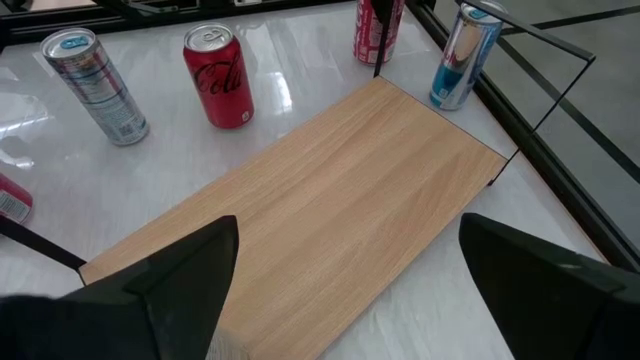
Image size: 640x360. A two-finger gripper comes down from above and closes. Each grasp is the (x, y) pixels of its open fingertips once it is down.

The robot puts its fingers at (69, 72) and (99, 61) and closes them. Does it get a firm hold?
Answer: No

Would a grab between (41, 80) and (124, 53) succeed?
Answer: Yes

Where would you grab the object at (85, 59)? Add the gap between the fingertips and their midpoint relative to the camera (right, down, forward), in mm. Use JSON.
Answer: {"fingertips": [[48, 81], [118, 54]], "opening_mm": 76, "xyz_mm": [-262, -128, 362]}

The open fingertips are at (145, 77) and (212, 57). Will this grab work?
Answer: No

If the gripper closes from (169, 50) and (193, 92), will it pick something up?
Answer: No

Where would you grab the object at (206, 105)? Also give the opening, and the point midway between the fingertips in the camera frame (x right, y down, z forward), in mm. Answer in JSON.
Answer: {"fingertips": [[177, 63], [251, 58]], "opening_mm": 87, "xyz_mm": [-120, -142, 381]}

